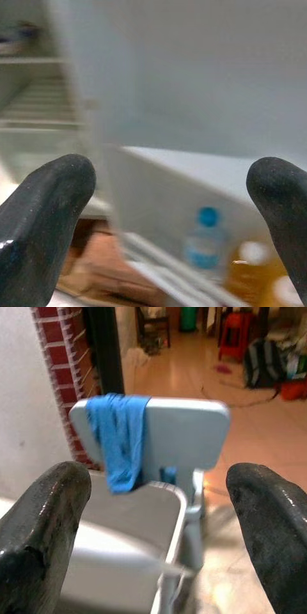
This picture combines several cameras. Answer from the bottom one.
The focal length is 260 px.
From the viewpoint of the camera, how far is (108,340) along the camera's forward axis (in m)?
0.796

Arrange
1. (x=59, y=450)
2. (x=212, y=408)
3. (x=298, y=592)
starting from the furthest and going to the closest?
(x=59, y=450) → (x=212, y=408) → (x=298, y=592)

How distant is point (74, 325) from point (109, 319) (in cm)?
25.5

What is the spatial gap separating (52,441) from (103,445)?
26.1cm

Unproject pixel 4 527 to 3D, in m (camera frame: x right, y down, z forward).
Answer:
(-0.035, 0.016, 0.059)

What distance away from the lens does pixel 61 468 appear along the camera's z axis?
0.085m

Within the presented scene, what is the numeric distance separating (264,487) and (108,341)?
831mm

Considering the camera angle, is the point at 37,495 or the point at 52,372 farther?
the point at 52,372

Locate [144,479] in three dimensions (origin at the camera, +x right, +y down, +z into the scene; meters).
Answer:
(-0.026, 0.050, 0.697)

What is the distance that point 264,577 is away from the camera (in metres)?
0.079

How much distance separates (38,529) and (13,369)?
0.728m

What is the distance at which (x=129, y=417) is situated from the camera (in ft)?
1.967

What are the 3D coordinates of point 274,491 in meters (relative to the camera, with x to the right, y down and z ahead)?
(0.035, 0.009, 0.076)

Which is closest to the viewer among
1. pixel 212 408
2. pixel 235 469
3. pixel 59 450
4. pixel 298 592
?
pixel 298 592

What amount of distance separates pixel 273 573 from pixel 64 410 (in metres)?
0.725

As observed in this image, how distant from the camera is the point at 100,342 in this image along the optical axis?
0.780 metres

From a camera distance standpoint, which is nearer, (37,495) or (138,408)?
(37,495)

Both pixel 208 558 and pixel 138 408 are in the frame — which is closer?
pixel 138 408

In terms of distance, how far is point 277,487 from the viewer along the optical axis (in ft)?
0.254

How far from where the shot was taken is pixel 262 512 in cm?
8.0

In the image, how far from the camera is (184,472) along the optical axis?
0.685 m

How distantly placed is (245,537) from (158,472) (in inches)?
23.16

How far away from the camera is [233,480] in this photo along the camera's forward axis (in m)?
0.098
